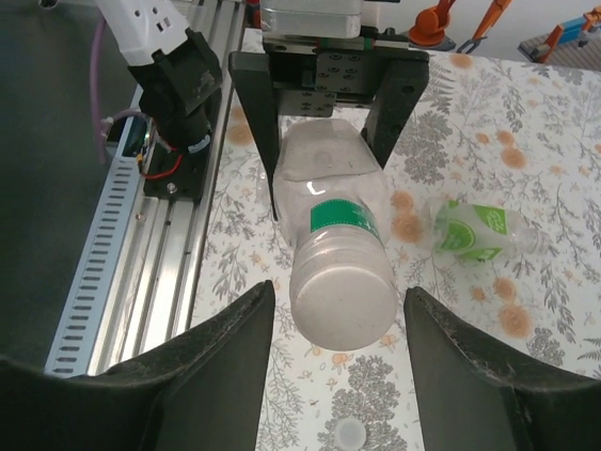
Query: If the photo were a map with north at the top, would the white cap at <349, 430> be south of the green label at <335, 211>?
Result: yes
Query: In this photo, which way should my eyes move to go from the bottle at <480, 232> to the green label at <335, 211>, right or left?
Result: left
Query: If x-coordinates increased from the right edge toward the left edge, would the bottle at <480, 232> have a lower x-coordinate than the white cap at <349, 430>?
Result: yes
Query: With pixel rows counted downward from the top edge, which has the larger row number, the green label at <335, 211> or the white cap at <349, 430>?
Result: the white cap
